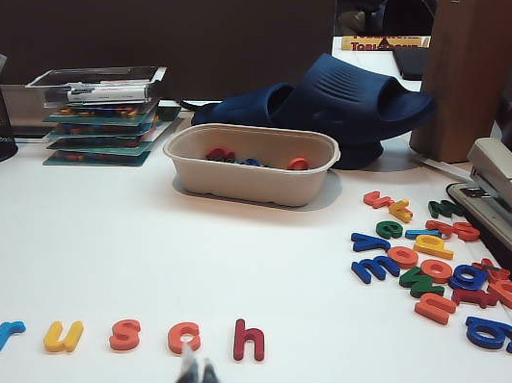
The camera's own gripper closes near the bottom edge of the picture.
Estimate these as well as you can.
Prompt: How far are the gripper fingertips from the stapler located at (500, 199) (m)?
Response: approximately 0.407 meters

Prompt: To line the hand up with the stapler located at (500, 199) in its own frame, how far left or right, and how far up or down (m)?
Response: right by 0.247 meters, down by 0.131 meters

